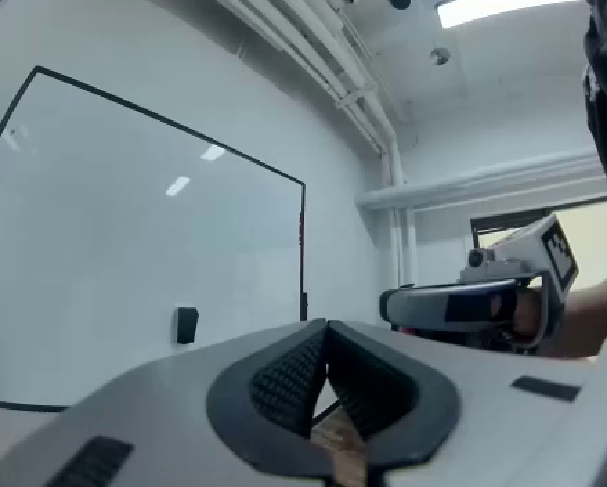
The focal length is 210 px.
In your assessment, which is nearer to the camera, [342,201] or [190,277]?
[190,277]

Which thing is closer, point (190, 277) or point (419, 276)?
point (190, 277)

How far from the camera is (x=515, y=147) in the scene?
1.423 meters

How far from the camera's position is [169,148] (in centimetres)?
60.9

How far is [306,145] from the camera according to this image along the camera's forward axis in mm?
1670

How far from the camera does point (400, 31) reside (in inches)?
48.75

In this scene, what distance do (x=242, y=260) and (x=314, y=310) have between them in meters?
0.944

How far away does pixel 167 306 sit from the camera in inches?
23.42

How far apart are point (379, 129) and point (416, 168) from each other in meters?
0.670

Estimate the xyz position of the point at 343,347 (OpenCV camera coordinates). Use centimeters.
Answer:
(1.8, 5.0, 9.4)

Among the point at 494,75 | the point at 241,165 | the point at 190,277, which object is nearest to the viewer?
the point at 190,277

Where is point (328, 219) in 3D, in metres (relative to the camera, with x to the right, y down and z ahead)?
(0.218, -0.213, 1.821)

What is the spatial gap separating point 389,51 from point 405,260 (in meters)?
2.286

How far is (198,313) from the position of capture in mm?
644

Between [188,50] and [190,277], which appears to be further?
[188,50]

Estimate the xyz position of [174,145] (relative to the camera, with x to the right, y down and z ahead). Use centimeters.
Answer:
(-45.2, -32.3, 62.2)

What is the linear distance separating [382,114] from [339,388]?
2.292 m

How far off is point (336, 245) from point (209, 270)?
134.2 cm

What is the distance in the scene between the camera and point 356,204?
7.427 ft

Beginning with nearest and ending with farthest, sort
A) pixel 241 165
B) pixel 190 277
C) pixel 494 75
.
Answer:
pixel 190 277 → pixel 241 165 → pixel 494 75

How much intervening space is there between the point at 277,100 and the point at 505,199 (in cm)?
256.1

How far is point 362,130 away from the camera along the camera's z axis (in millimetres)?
1997

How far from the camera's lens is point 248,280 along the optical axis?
82.9 cm
